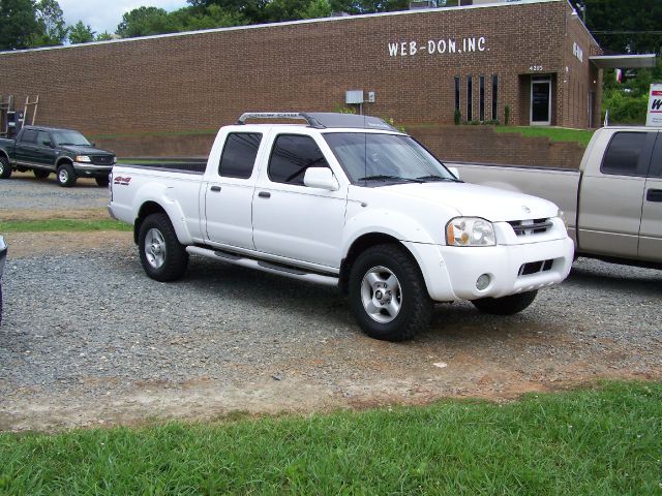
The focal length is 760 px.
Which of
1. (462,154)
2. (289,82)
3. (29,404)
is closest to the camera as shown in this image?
(29,404)

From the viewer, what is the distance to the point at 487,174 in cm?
1016

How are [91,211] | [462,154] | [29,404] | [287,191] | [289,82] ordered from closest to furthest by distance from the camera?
[29,404] → [287,191] → [91,211] → [462,154] → [289,82]

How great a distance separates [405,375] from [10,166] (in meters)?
23.2

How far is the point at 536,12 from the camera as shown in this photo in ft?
103

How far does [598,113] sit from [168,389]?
4654 cm

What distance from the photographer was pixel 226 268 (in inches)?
393

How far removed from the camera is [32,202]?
18.6 m

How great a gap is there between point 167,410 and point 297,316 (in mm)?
2740

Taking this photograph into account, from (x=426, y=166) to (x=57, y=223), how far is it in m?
8.72

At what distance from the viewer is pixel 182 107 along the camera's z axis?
41.8 m

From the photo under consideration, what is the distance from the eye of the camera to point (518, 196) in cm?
691

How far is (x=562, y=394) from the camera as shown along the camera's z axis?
514cm

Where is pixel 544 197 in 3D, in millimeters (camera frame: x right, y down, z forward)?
(2653, -623, 9469)

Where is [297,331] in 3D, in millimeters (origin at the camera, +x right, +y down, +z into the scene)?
(-304, 754, 6902)

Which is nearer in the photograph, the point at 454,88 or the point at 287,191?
the point at 287,191

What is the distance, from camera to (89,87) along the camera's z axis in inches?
1772

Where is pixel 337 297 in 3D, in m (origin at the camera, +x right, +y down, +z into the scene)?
(0.07, 0.54, 8.45)

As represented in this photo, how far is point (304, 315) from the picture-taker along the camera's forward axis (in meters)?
7.52

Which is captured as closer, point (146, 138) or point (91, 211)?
point (91, 211)

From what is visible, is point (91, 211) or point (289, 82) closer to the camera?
point (91, 211)

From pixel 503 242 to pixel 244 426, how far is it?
2.86 m

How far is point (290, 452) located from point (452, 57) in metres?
31.6
